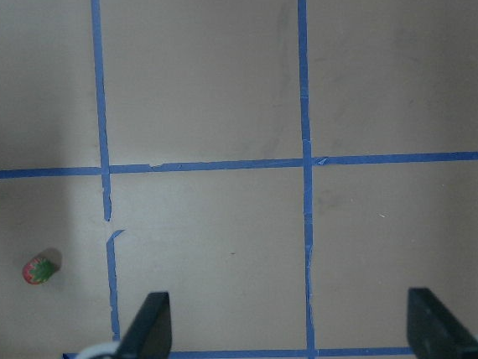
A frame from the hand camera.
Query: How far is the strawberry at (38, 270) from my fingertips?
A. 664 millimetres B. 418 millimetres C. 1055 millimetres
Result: B
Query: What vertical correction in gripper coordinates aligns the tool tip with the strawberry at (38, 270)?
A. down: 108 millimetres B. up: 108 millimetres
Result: A
